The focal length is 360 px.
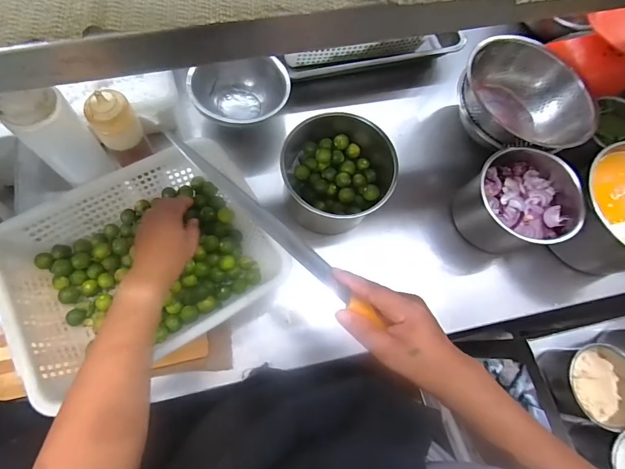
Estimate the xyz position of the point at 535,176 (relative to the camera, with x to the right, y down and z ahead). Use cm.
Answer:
(35.5, -9.5, 62.4)

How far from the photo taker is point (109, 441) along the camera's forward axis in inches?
12.01

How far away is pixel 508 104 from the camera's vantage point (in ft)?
2.36

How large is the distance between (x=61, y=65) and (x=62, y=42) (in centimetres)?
1.8

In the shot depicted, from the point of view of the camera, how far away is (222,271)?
0.55 meters

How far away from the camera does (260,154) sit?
2.451 feet

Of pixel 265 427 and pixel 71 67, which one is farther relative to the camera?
pixel 265 427

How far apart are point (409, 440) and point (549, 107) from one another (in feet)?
2.23

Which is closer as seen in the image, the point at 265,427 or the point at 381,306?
the point at 265,427

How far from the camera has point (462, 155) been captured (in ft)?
2.34

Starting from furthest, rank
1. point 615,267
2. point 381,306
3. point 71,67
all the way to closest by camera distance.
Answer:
point 615,267, point 381,306, point 71,67

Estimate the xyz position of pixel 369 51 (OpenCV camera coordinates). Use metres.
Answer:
(0.105, -0.357, 0.702)

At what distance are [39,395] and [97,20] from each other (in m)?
0.41

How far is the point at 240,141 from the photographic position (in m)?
0.73

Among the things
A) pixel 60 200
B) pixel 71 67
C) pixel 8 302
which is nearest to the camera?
pixel 71 67

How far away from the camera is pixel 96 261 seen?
52.1 centimetres

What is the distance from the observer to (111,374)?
32.6 centimetres

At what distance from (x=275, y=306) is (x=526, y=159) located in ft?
1.58

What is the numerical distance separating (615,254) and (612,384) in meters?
0.23

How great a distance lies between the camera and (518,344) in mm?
698

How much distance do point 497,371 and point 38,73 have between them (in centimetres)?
130.2

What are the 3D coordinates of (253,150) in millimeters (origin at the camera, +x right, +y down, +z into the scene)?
(-130, -180, 742)

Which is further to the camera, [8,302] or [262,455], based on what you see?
[8,302]
